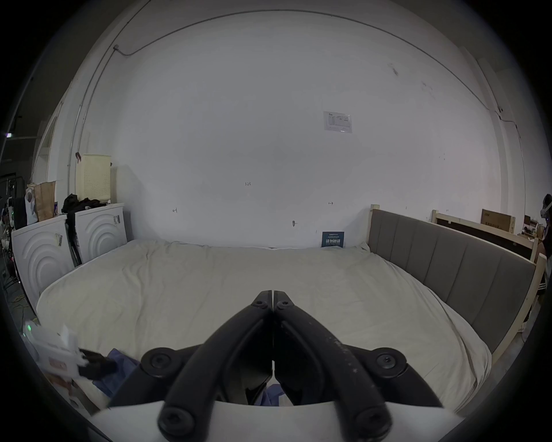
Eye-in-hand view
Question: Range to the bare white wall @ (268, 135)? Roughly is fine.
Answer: About 1071 millimetres from the camera.

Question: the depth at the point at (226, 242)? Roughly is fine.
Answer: It's 1215 millimetres away.

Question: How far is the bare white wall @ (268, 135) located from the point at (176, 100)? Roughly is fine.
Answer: Close to 956 millimetres.

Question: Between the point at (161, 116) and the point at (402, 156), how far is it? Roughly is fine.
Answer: They're about 2156 millimetres apart.

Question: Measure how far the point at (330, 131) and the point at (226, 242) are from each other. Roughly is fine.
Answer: It's about 1156 millimetres.

